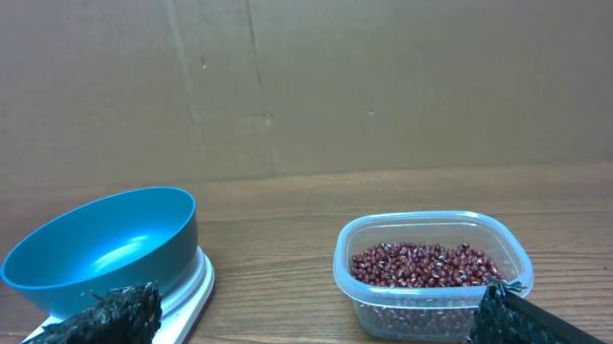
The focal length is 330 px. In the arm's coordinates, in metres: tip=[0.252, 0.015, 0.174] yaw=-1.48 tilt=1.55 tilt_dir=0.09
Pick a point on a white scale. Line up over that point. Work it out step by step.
White scale: pixel (186, 298)
Where the gripper would land: below the image
Gap right in the image ≈ -0.157 m
Gap up in the image ≈ 0.175 m
Image right, in the arm's axes = (cos(yaw), sin(yaw)) = (cos(-1.48), sin(-1.48)) = (0.091, -0.996)
Image up, in the arm's axes = (-sin(yaw), cos(yaw)) = (0.996, 0.091)
Move = gap right × image right + gap up × image up = -0.157 × (0.091, -0.996) + 0.175 × (0.996, 0.091) = (0.160, 0.172) m
Goal = tip + move = (0.252, 0.015) + (0.160, 0.172) = (0.412, 0.187) m
Distance to move = √(0.160² + 0.172²) = 0.235 m
Lined up before moving (within 0.02 m)? 0.235 ≥ 0.02, so no
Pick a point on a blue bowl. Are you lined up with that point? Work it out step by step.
Blue bowl: pixel (118, 244)
Where the gripper would land: below the image
Gap right in the image ≈ -0.260 m
Gap up in the image ≈ 0.246 m
Image right, in the arm's axes = (cos(yaw), sin(yaw)) = (cos(-1.48), sin(-1.48)) = (0.091, -0.996)
Image up, in the arm's axes = (-sin(yaw), cos(yaw)) = (0.996, 0.091)
Move = gap right × image right + gap up × image up = -0.260 × (0.091, -0.996) + 0.246 × (0.996, 0.091) = (0.221, 0.281) m
Goal = tip + move = (0.252, 0.015) + (0.221, 0.281) = (0.473, 0.296) m
Distance to move = √(0.221² + 0.281²) = 0.357 m
Lined up (within 0.02 m)? 0.357 ≥ 0.02, so no
